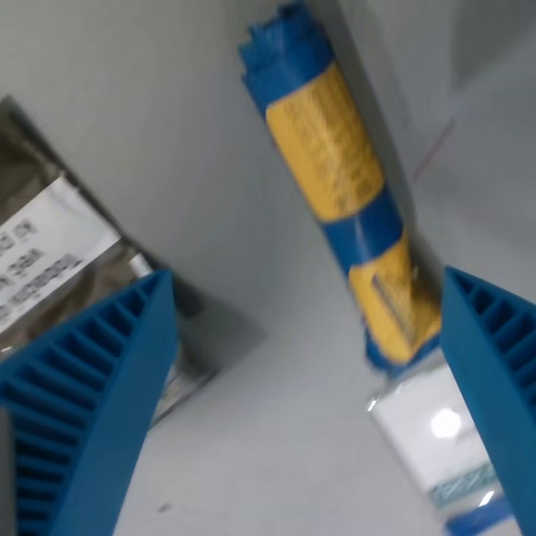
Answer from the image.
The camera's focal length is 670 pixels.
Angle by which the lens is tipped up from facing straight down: 22 deg
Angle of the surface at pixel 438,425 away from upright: 89 deg
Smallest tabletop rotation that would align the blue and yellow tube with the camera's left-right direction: 65 deg
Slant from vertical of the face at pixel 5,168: 85 deg
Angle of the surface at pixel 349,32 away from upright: 90 deg
